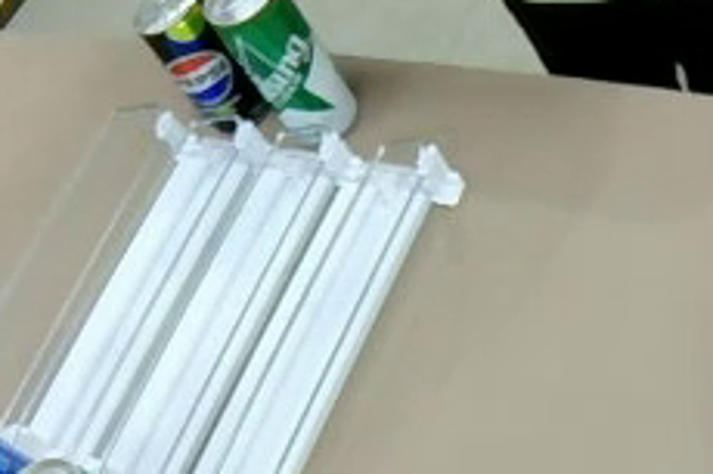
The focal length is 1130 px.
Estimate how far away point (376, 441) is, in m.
0.640
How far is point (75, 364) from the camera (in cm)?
75.0
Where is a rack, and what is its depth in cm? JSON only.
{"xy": [184, 370], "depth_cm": 71.2}
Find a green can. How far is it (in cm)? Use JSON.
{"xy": [261, 23], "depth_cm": 66.7}
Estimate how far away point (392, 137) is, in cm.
74.4
